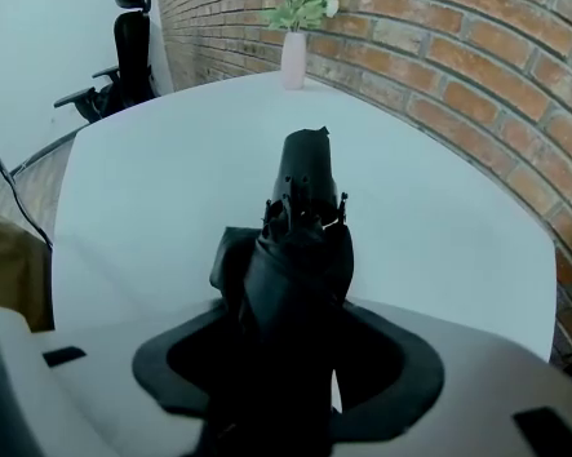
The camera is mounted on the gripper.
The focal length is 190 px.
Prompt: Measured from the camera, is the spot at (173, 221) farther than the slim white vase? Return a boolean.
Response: False

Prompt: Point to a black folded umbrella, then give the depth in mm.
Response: (289, 254), 81 millimeters

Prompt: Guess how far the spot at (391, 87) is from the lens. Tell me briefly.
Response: Maybe 317 millimeters.

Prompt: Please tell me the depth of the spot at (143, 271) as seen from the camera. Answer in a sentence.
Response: It's about 157 millimeters away.

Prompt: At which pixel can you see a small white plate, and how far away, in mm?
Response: I can't answer that: there isn't a small white plate in the photo.

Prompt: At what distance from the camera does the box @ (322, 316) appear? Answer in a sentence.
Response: I can't find the box in this picture.

